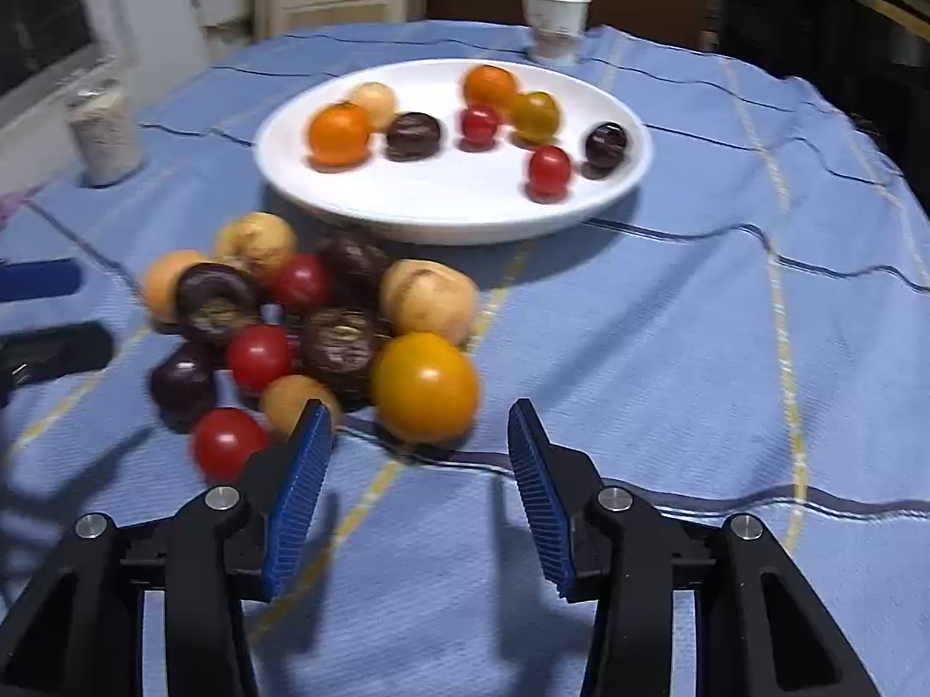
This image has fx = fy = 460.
How wide is the yellow-orange tomato at (427, 387) from the gripper's point of view?
A. 12 centimetres
B. 6 centimetres
C. 4 centimetres
D. 8 centimetres
C. 4 centimetres
How far is the paper cup at (554, 25) from me, looking through this camera?
A. 61 centimetres
B. 43 centimetres
B. 43 centimetres
Which has the lower depth value, the drink can at (104, 136) or the yellow-orange tomato at (427, 387)?
A. the yellow-orange tomato
B. the drink can
A. the yellow-orange tomato
